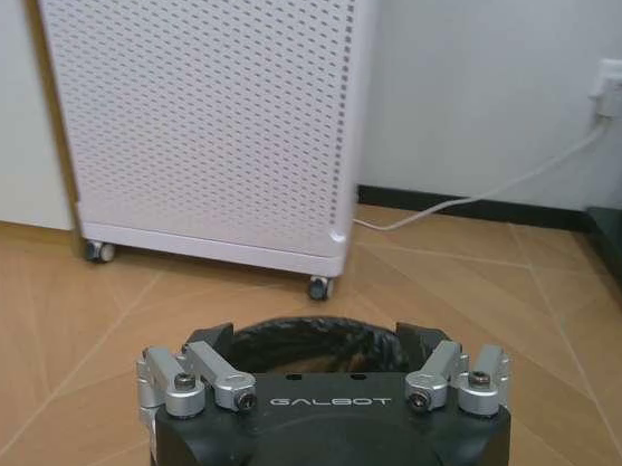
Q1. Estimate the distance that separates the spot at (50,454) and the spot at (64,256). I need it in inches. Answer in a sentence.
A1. In the real scene, the spot at (50,454) and the spot at (64,256) are separated by 20.3 in, point to point.

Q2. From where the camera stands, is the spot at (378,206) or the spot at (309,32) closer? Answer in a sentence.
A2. In this photo, of the spot at (378,206) and the spot at (309,32), the one closer to the camera is the spot at (309,32).

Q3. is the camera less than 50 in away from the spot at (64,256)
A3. yes

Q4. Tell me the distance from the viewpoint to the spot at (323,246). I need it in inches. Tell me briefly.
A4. The spot at (323,246) is at a depth of 32.3 in.

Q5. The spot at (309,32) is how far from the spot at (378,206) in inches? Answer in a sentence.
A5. The estimated distance from the spot at (309,32) to the spot at (378,206) is 27.2 in.

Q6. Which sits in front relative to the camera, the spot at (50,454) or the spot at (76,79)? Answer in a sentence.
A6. Of the spot at (76,79) and the spot at (50,454), the one nearer the lens is the spot at (50,454).

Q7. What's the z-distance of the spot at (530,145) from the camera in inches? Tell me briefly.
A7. The spot at (530,145) sits 45.1 in from the camera.

